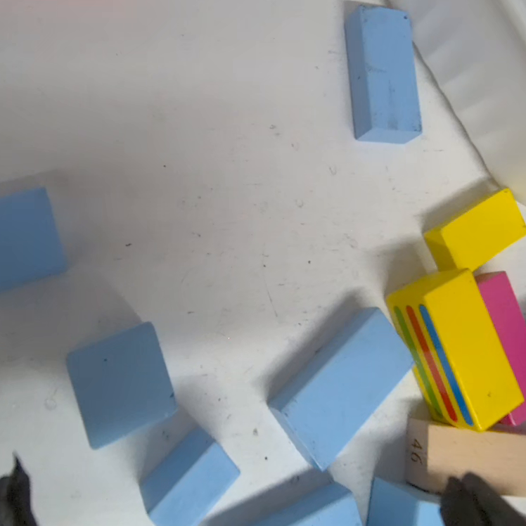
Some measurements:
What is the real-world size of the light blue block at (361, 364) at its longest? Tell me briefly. I'd put the light blue block at (361, 364) at 0.061 m.
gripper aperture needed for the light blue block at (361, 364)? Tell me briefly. Roughly 0.031 m.
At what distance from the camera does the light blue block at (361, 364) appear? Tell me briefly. Its depth is about 0.195 m.
